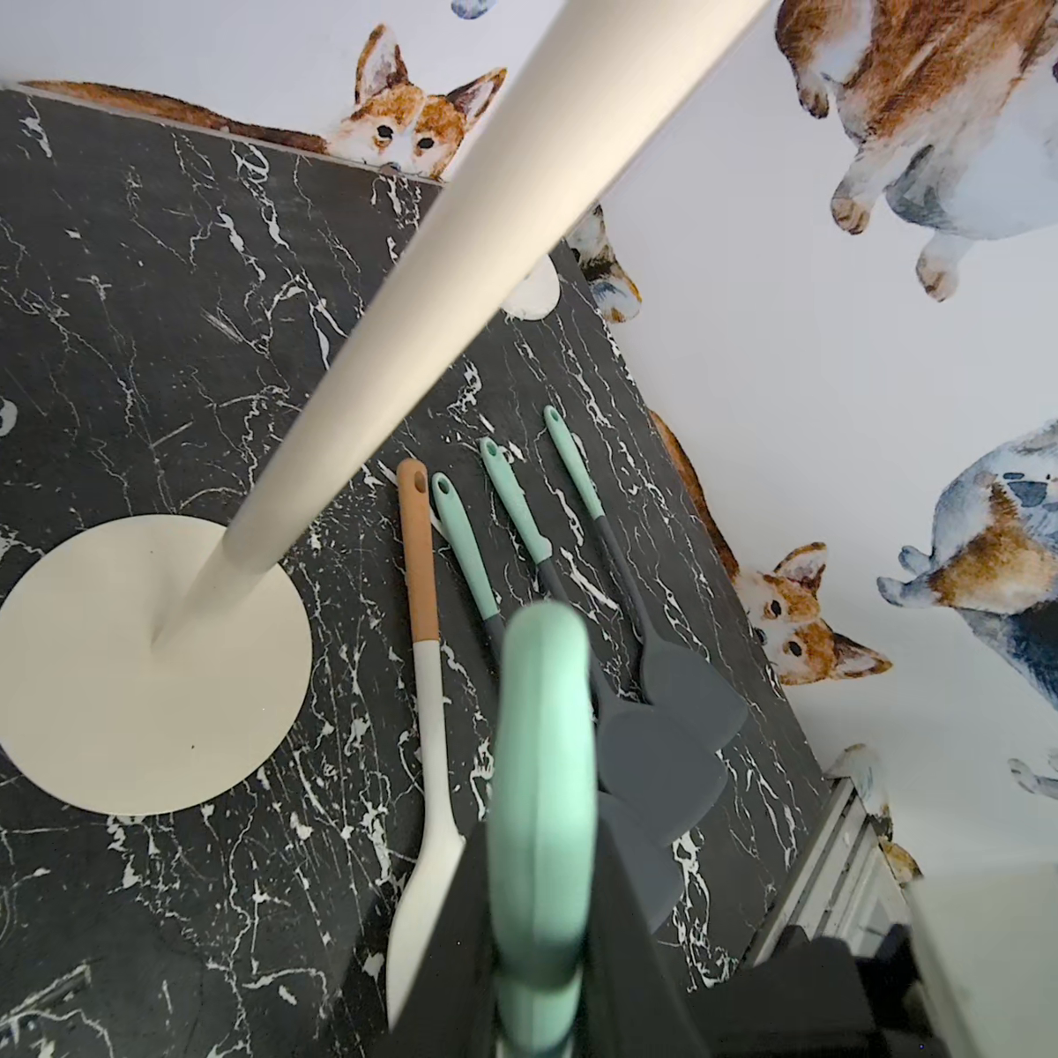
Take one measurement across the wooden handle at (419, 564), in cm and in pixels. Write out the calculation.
True size ≈ 12.0 cm
Edges: (411, 458), (425, 640)
Apparent size = √((425 − 411)² + (640 − 458)²) = 183 px
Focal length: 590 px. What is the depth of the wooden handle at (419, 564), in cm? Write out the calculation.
Depth = focal length × true size ÷ apparent size = 590 × 12.0 ÷ 183 = 38.7 cm
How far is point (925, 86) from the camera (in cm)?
51.3
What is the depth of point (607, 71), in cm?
8.0
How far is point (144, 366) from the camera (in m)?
0.338
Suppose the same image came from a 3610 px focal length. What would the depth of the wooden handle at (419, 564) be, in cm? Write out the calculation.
Depth = focal length × true size ÷ apparent size = 3610 × 12.0 ÷ 183 = 236.7 cm
